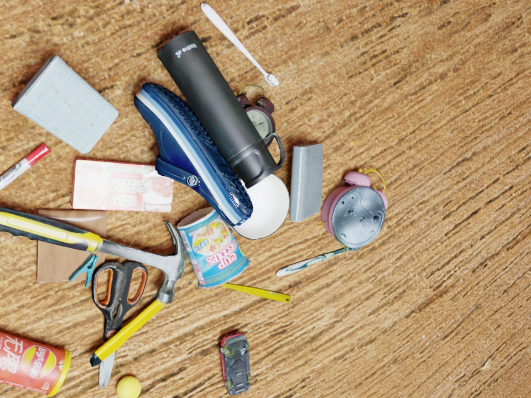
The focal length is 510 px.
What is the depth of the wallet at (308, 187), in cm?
89.7
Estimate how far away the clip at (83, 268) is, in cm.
78.6
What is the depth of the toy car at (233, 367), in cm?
92.7
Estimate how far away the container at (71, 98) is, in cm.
70.7
